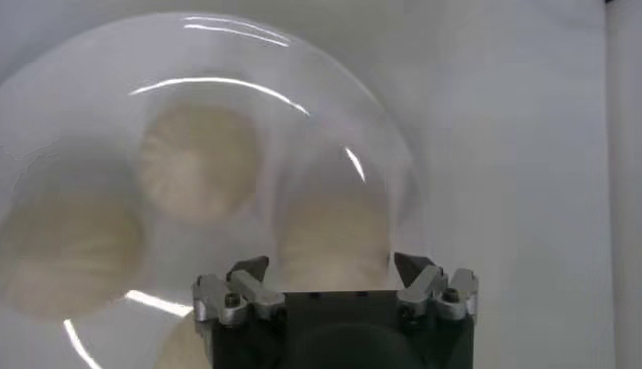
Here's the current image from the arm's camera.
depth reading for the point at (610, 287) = 29.2 cm.
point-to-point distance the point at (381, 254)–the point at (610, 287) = 21.6 cm.
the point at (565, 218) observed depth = 29.1 cm.
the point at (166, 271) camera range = 23.9 cm.
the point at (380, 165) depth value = 26.0 cm.
